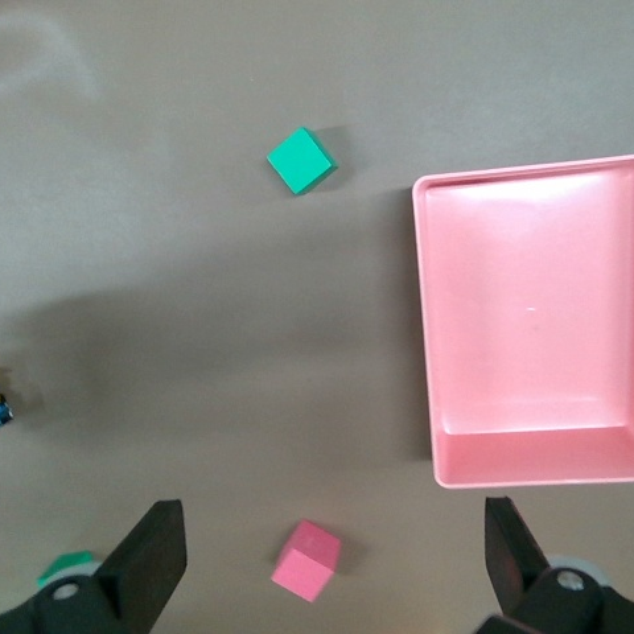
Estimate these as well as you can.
Moving the pink tray at [555, 264] over to the green cube at [300, 159] requires a horizontal shift in the frame to the left.
Sliding the pink tray at [555, 264] over to the green cube at [300, 159] would move it in the image in this vertical direction: up.
